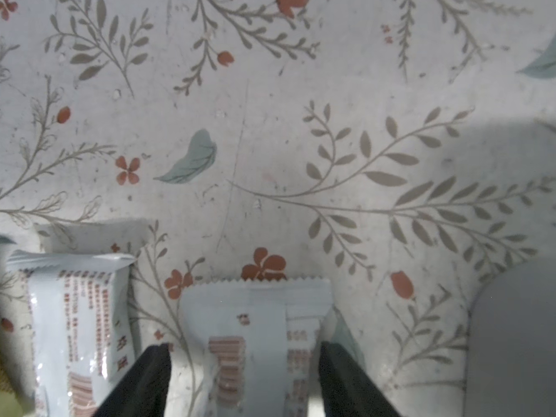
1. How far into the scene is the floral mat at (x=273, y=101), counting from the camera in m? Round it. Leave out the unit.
0.10
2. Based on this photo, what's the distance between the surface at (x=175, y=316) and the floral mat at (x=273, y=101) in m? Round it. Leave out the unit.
0.09
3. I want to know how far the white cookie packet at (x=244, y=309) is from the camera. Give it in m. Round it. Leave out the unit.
0.10
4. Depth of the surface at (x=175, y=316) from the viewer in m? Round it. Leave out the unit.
0.11
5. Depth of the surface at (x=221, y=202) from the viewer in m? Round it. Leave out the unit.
0.11
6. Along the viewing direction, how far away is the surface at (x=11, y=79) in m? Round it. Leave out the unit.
0.11
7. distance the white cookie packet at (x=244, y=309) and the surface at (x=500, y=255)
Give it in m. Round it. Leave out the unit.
0.09
